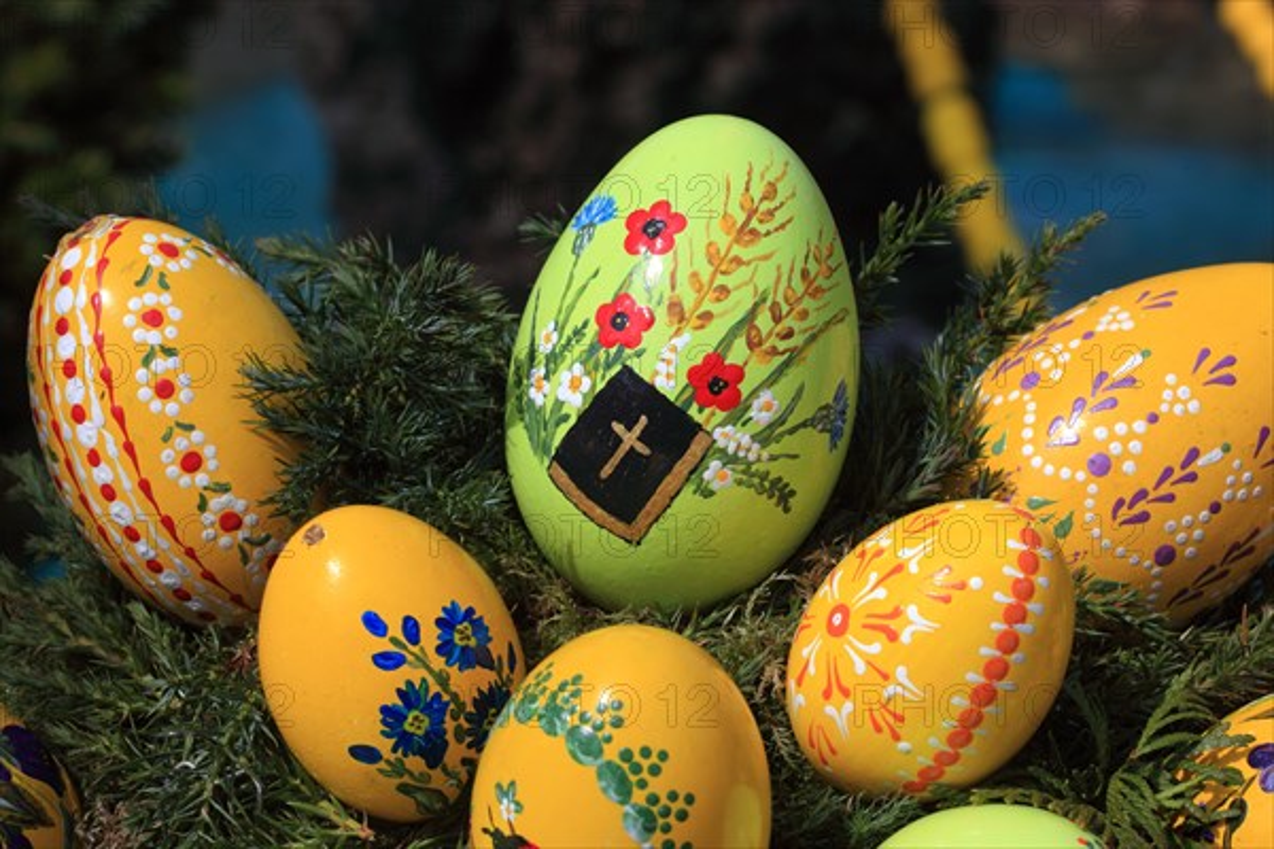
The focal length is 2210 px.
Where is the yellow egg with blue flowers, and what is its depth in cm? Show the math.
Location: (385, 659)
Endpoints: (351, 508), (421, 820)
Size in the image = √((421 - 351)² + (820 - 508)²) = 320 px
Actual size ≈ 5.4 cm
Distance = focal length · actual size / size in the image = 2210 · 5.4 / 320 = 37.3 cm
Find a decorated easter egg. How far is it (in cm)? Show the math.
Location: (684, 370)
Endpoints: (638, 603), (735, 119)
Size in the image = √((735 - 638)² + (603 - 119)²) = 494 px
Actual size ≈ 8.8 cm
Distance = focal length · actual size / size in the image = 2210 · 8.8 / 494 = 39.4 cm
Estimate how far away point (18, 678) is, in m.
0.414
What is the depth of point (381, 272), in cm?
42.7
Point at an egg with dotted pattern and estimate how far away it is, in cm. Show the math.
Location: (160, 412)
Endpoints: (113, 217), (211, 620)
Size in the image = √((211 - 113)² + (620 - 217)²) = 415 px
Actual size ≈ 7.6 cm
Distance = focal length · actual size / size in the image = 2210 · 7.6 / 415 = 40.5 cm
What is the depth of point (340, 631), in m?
0.369
